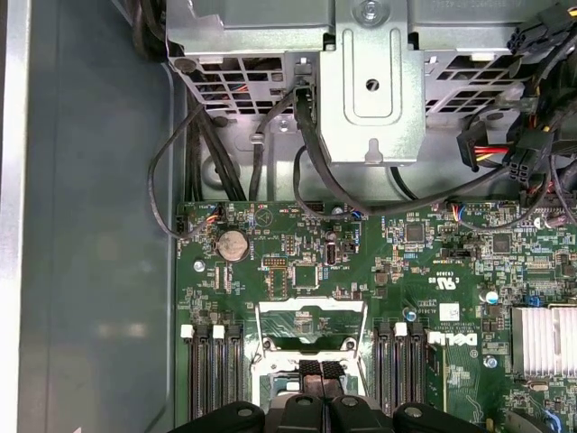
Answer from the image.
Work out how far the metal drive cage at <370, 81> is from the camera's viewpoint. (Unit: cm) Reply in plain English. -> It's about 16.5 cm away.
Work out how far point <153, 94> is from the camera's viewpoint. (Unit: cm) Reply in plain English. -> It's about 21.3 cm away.
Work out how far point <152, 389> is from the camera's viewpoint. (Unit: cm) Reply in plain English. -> It's about 21.1 cm away.
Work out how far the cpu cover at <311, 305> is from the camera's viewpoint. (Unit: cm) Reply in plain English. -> It's about 24.0 cm away.
